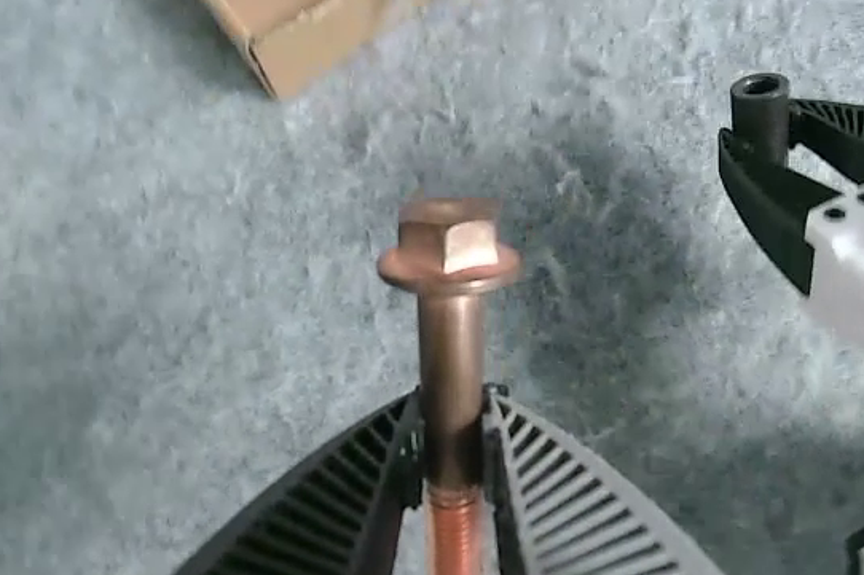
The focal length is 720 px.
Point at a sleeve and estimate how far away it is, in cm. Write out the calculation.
Pixel: (757, 104)
Edge pixels: (761, 74), (761, 153)
Size in the image = 153 - 74 = 79 px
True size ≈ 2.7 cm
Distance = focal length · true size / size in the image = 720 · 2.7 / 79 = 24.6 cm
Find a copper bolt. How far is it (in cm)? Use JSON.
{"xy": [451, 349], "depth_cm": 11.6}
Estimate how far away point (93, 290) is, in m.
0.298
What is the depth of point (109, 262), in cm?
30.0
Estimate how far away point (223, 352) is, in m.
0.294
